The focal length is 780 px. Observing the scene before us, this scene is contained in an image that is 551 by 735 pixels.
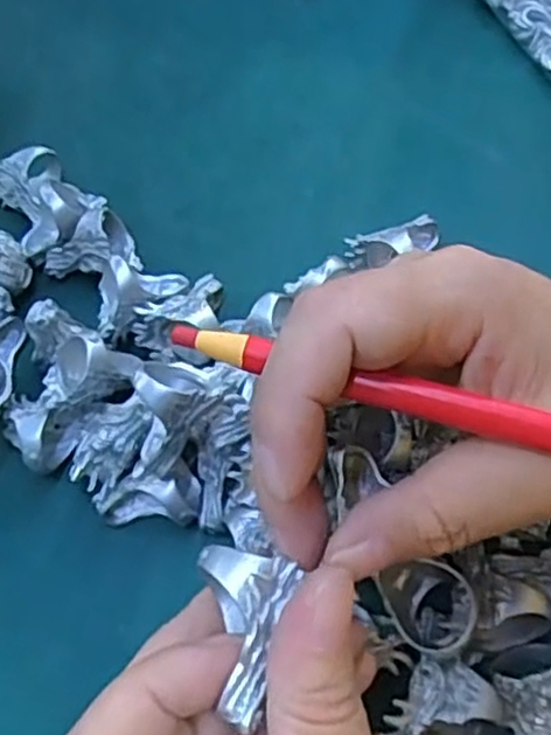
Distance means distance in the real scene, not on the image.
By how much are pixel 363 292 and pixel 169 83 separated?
0.864 ft

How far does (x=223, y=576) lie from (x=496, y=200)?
0.738 ft

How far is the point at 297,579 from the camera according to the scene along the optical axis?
18.8 cm

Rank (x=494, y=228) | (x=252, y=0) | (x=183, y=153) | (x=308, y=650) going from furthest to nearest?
(x=252, y=0)
(x=183, y=153)
(x=494, y=228)
(x=308, y=650)

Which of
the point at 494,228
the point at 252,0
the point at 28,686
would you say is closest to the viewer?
the point at 28,686

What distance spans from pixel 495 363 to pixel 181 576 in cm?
15.3

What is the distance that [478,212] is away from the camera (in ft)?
1.11

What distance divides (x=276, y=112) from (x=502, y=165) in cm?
11.3

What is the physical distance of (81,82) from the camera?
397mm

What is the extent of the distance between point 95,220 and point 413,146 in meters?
0.15

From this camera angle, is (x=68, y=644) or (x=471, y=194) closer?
(x=68, y=644)

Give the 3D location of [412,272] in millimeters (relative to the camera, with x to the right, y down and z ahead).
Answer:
(32, -22, 177)

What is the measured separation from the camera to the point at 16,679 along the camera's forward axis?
0.28 meters

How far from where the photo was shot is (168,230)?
0.35 meters

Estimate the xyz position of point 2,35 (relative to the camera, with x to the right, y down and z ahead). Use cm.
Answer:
(-15.2, -18.4, 41.9)

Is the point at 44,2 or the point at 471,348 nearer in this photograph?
the point at 471,348

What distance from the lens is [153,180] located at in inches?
14.27

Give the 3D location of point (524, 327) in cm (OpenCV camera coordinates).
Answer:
(5.9, -1.0, 18.2)

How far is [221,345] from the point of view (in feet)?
0.63

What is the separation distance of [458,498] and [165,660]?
74mm

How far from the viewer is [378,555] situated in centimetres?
18.6

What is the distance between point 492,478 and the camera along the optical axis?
0.18m

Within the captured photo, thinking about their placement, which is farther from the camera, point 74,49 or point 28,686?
point 74,49
